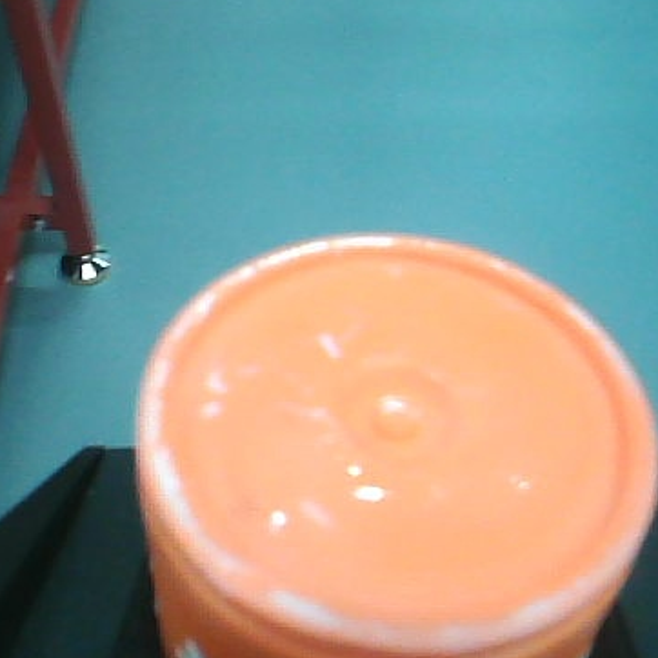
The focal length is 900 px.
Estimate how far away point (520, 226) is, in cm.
155.5
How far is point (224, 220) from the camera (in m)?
1.508
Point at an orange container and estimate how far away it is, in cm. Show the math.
Pixel: (398, 449)
Edge pixels: (140, 478), (657, 478)
Span in the image = 657 - 140 = 517 px
True span ≈ 5.5 cm
Distance from the camera = focal length × true span / span in the image = 900 × 5.5 / 517 = 9.6 cm
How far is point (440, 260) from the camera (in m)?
0.113
